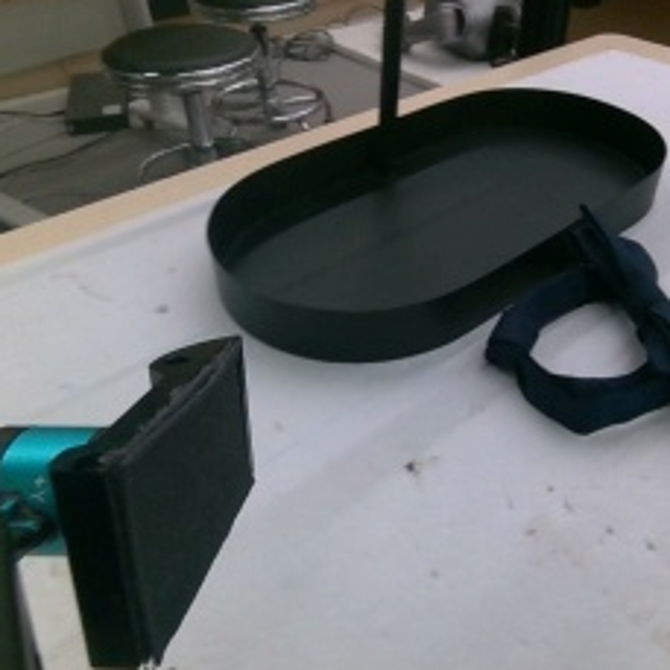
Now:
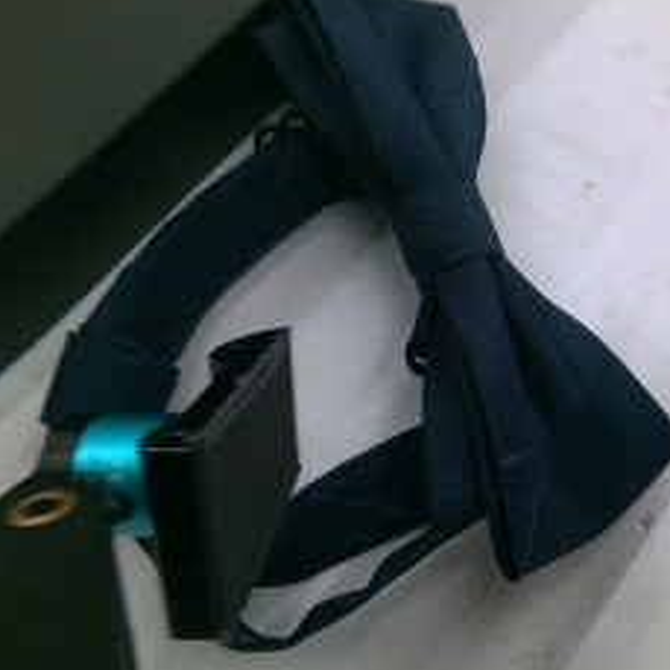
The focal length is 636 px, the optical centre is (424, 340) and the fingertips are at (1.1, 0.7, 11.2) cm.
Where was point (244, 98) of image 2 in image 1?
[556, 261]
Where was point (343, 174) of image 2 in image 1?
[602, 284]
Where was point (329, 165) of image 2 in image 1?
[594, 284]
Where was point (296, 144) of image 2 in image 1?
[583, 273]
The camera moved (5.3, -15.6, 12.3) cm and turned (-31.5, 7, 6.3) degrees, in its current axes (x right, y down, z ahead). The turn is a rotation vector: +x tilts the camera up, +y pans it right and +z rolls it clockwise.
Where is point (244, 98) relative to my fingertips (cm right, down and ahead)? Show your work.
Same point in image 1: (556, 261)
Lens distortion: small
With the camera's turn undone = (556, 261) rotated by (31.5, -7, -6.3) degrees = (465, -176)
Disparity in y = -176 − 98 = -274 px
Pixels from centre = -176 − 340 = -516 px
Depth = (focal length × move down − pixels from centre × move ahead) ÷ disparity = (636 × (-15.6) − (-516) × 12.3) ÷ (-274) = (-9921.6 − (-6346.8)) ÷ (-274) = -3574.8 ÷ (-274) = 13.0 cm
Right of the camera = (x − centre x) × depth ÷ focal length = (244 − 424) × 13.0 ÷ 636 = -3.7 cm
Down from the camera = (y − centre y) × depth ÷ focal length = (98 − 340) × 13.0 ÷ 636 = -4.9 cm
Offset = (right, down, depth) − fingertips = (-3.7, -4.9, 13.0) − (1.1, 0.7, 11.2) = (-4.8, -5.6, 1.8) cm
If I closed now, would that point be between the fingertips? no
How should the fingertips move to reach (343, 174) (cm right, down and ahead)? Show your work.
Same point in image 1: (602, 284)
Lens distortion: small
With the camera's turn undone = (602, 284) rotated by (31.5, -7, -6.3) degrees = (520, -144)
Disparity in y = -144 − 174 = -318 px
Pixels from centre = -144 − 340 = -484 px
Depth = (focal length × move down − pixels from centre × move ahead) ÷ disparity = (636 × (-15.6) − (-484) × 12.3) ÷ (-318) = (-9921.6 − (-5953.2)) ÷ (-318) = -3968.4 ÷ (-318) = 12.5 cm
Right of the camera = (x − centre x) × depth ÷ focal length = (343 − 424) × 12.5 ÷ 636 = -1.6 cm
Down from the camera = (y − centre y) × depth ÷ focal length = (174 − 340) × 12.5 ÷ 636 = -3.3 cm
Offset = (right, down, depth) − fingertips = (-1.6, -3.3, 12.5) − (1.1, 0.7, 11.2) = (-2.7, -4.0, 1.3) cm
If I closed now, would that point be between the fingertips? no
